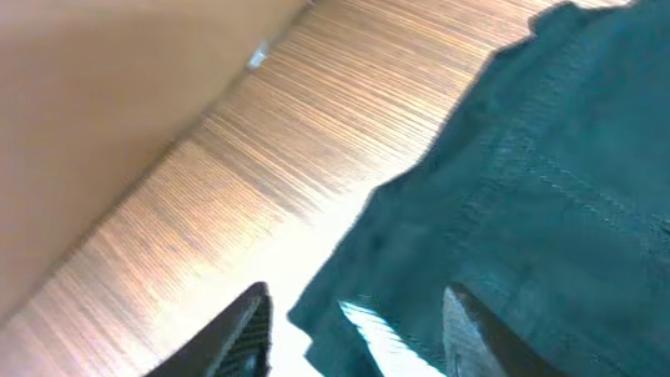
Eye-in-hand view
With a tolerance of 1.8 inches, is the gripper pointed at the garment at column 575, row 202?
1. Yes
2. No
2
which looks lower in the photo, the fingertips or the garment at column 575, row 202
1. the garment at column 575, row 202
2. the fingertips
2
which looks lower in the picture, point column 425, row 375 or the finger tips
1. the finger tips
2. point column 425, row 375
2
